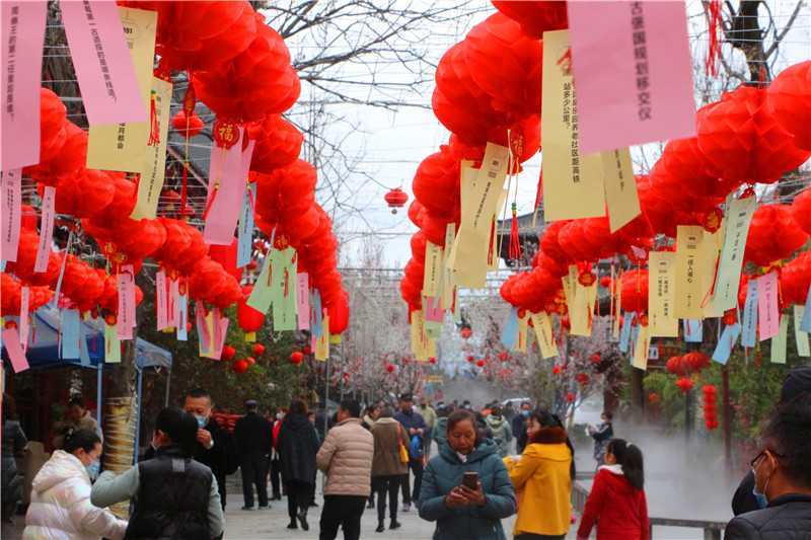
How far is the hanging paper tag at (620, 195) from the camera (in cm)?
361.3
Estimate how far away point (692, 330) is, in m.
12.188
